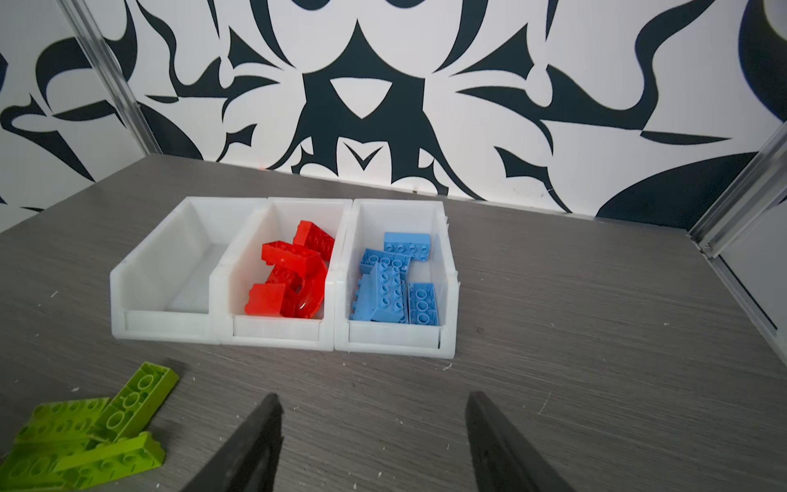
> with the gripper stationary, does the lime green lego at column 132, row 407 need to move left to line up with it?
no
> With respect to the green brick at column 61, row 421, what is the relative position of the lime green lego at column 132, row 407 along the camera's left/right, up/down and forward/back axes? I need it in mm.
right by 57, up by 8 and forward by 8
